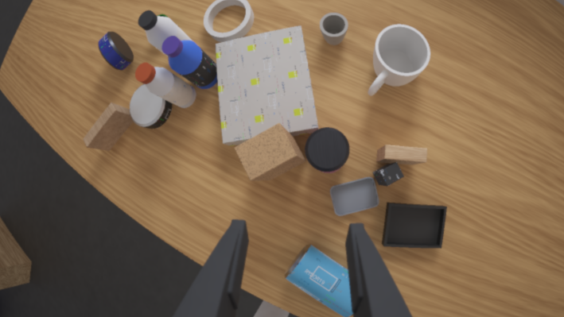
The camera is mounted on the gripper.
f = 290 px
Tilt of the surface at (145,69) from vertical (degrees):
90 deg
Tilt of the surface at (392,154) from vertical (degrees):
89 deg
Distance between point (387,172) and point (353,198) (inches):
3.6in
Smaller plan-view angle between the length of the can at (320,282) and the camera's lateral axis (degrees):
36 deg
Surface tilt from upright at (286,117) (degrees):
90 deg
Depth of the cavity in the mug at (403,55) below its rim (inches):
2.8in
